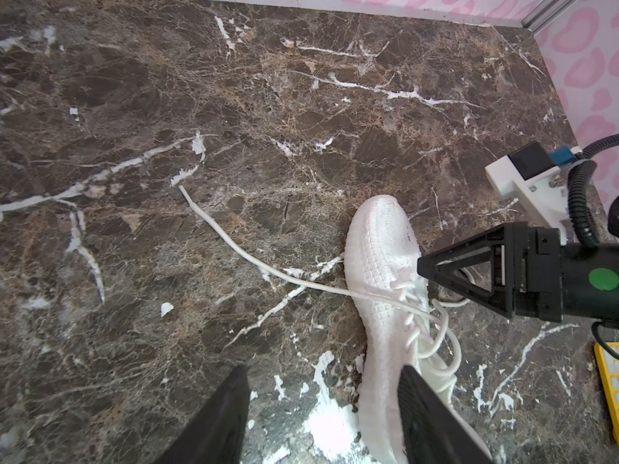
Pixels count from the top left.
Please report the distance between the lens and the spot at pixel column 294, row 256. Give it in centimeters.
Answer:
It's 26.4 centimeters away.
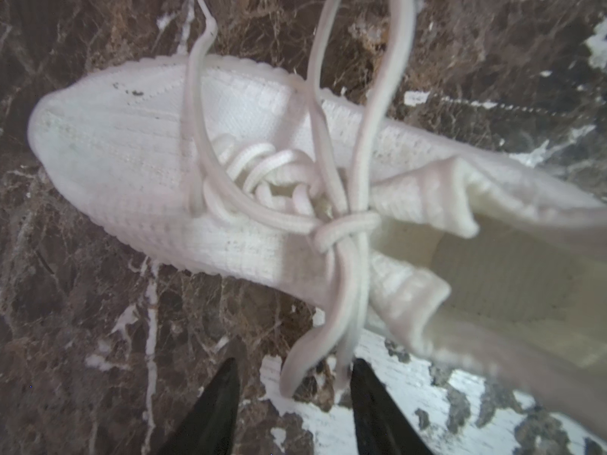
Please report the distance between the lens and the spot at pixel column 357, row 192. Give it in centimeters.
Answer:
It's 6.3 centimeters away.
